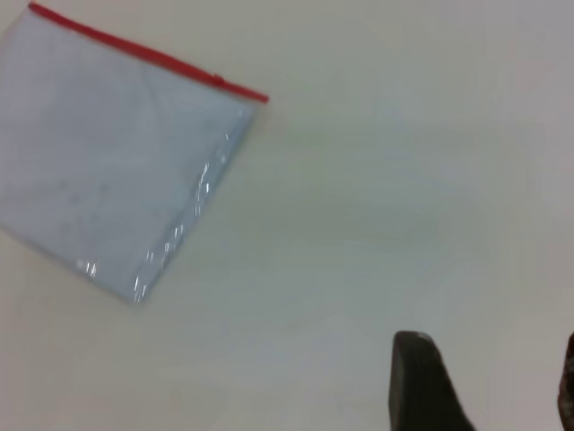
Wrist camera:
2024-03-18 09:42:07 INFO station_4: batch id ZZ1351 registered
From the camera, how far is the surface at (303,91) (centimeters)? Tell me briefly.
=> Depth: 55.6 centimeters.
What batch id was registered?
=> ZZ1351
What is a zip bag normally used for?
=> It is used to store small items and keep them sealed inside.
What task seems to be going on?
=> Possibly picking up a plastic bag
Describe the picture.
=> A clear plastic bag with a red strip along its top lies on a pale surface, with dark gripper fingers at the lower right.
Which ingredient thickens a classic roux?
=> Flour
